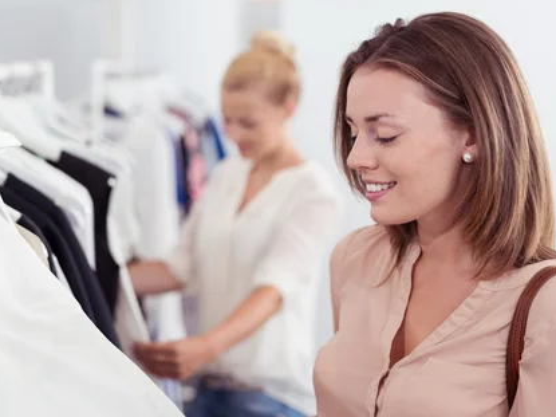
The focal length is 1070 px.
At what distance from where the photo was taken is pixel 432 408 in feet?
5.18

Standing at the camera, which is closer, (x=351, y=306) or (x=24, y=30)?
(x=351, y=306)

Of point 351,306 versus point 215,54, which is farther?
point 215,54

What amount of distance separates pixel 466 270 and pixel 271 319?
1.13 m

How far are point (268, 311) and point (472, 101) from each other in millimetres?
1193

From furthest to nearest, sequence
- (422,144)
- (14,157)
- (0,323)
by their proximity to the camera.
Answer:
(14,157) → (422,144) → (0,323)

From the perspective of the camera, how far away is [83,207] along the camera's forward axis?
2110mm

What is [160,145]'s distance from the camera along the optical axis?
3441 mm

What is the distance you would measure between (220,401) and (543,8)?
2.78m

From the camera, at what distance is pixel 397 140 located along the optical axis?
5.26ft

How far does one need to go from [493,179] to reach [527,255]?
0.14m

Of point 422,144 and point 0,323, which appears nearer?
point 0,323

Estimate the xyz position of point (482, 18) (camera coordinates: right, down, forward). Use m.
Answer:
(0.92, -0.85, 4.77)

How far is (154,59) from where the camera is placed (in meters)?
5.07

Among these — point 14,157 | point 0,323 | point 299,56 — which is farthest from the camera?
point 299,56

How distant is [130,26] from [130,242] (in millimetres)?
1743

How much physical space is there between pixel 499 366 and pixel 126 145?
208 centimetres

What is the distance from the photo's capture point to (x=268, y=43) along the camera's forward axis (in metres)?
2.92

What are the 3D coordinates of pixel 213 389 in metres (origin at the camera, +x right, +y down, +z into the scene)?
(-0.17, 0.47, 2.80)

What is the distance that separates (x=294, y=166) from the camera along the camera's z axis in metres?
2.82

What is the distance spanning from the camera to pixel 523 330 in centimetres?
155

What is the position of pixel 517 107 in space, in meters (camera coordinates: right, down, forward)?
(0.36, -0.15, 1.59)

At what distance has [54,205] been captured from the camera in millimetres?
1964
